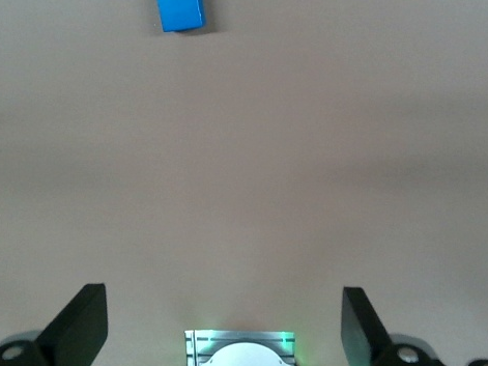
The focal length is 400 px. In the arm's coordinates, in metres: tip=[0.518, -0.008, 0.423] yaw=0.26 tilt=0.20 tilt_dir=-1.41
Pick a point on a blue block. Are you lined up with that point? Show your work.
Blue block: pixel (180, 3)
Going straight down, the gripper lands at: (250, 98)
Gap right in the picture ≈ -0.081 m
Gap up in the picture ≈ 0.126 m
Picture right, in the arm's axes = (cos(yaw), sin(yaw)) = (cos(0.26), sin(0.26)) = (0.966, 0.257)
Picture up, in the arm's axes = (-sin(yaw), cos(yaw)) = (-0.257, 0.966)
Move = gap right × picture right + gap up × picture up = -0.081 × (0.966, 0.257) + 0.126 × (-0.257, 0.966) = (-0.111, 0.101) m
Target = tip + move = (0.518, -0.008) + (-0.111, 0.101) = (0.407, 0.093) m
Length of the move = √((-0.111)² + 0.101²) = 0.150 m
Lined up (within 0.02 m)? 0.150 ≥ 0.02, so no
